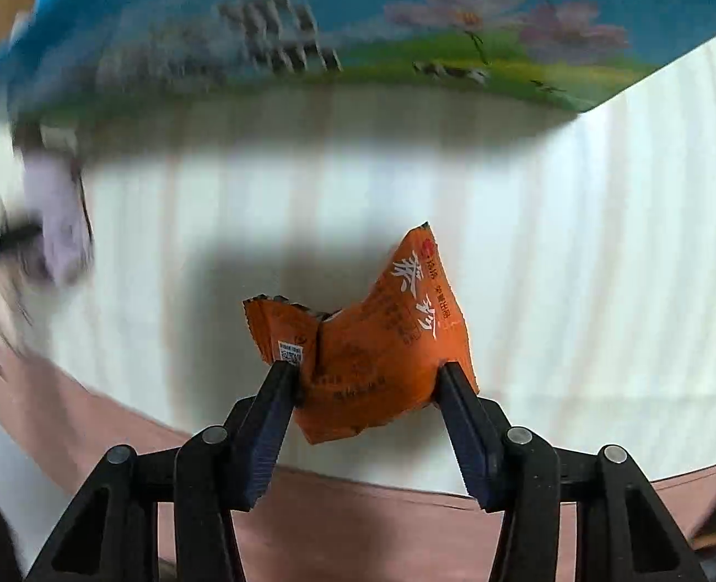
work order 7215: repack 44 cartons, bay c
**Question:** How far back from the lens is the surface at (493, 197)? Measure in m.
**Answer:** Looks like 0.13 m.

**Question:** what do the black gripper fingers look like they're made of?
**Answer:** probably hard plastic

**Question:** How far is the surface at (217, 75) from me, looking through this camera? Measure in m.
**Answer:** It's about 0.12 m away.

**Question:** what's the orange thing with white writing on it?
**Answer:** it's a small sealed packet, probably some kind of snack.

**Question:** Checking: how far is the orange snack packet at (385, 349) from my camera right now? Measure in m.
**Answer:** It's about 0.11 m away.

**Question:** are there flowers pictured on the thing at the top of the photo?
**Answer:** yes, there are pinkish flowers printed on it.

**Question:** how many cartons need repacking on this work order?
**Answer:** 44 cartons

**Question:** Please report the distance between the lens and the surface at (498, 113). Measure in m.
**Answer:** I'd estimate 0.13 m.

